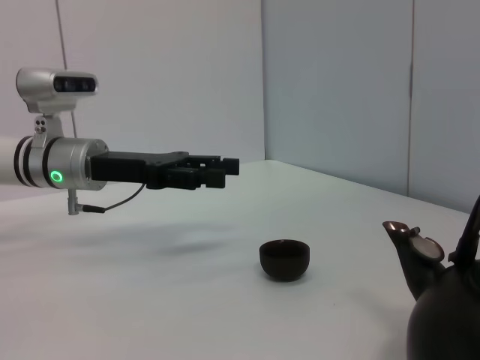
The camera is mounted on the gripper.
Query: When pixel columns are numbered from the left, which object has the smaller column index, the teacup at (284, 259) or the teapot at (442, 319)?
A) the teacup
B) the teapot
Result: A
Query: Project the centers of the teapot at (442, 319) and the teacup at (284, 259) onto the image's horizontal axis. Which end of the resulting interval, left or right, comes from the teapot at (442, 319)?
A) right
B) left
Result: A
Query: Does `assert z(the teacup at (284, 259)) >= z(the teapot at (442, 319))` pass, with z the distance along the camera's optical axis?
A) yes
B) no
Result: A
